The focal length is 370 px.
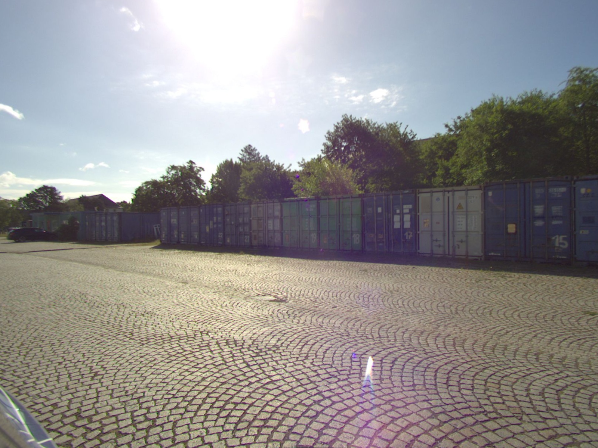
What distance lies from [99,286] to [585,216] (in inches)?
533

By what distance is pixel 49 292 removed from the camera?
28.5 ft

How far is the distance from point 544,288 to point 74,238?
43.1 m

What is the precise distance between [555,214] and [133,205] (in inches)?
2745

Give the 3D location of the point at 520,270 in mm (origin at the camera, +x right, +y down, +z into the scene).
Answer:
(6180, 1273, 10235)

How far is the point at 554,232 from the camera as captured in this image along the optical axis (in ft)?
36.8

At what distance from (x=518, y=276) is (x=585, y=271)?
90.8 inches

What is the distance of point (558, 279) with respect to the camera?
8558 millimetres

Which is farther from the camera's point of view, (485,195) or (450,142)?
(450,142)

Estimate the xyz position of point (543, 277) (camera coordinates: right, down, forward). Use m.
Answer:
(6.02, 1.27, 9.01)

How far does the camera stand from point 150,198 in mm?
68775

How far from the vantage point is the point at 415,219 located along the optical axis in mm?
14328

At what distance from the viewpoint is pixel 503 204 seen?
40.1 feet

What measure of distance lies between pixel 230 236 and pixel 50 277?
1123cm

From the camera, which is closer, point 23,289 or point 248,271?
point 23,289

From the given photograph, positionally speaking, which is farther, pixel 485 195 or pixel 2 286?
pixel 485 195

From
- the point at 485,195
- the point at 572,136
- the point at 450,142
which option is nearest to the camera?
the point at 485,195

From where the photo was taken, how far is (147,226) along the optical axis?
34.2 meters

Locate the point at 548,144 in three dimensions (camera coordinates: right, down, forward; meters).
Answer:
(19.55, -6.05, 28.57)

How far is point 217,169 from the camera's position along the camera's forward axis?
63915 millimetres

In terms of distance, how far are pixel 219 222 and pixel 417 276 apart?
15.3 metres

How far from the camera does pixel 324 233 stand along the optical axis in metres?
17.3

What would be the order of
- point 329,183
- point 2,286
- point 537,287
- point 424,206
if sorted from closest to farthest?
1. point 537,287
2. point 2,286
3. point 424,206
4. point 329,183
